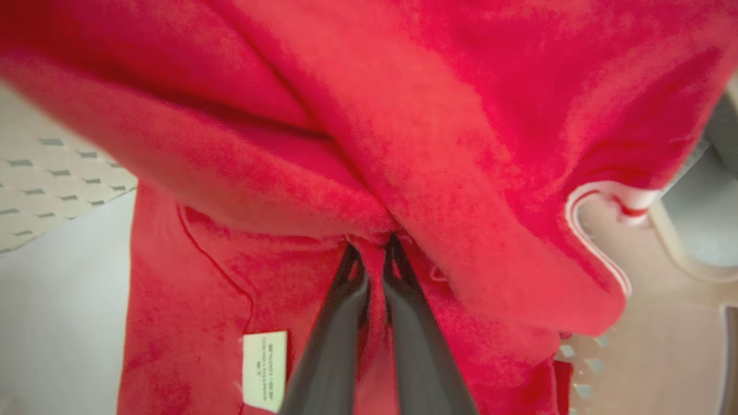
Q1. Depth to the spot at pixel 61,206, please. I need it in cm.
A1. Maybe 13.3 centimeters.

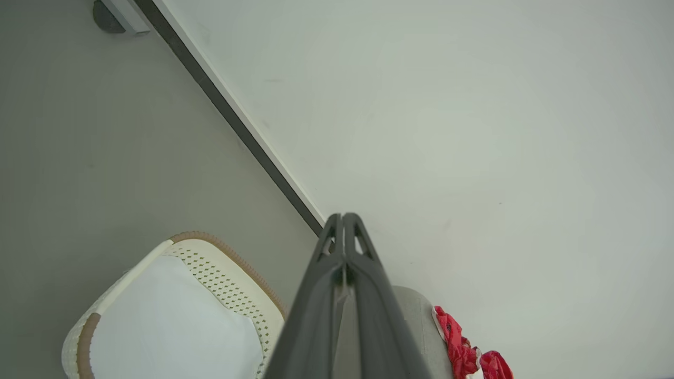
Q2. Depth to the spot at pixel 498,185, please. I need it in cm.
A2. Maybe 73.1 centimeters.

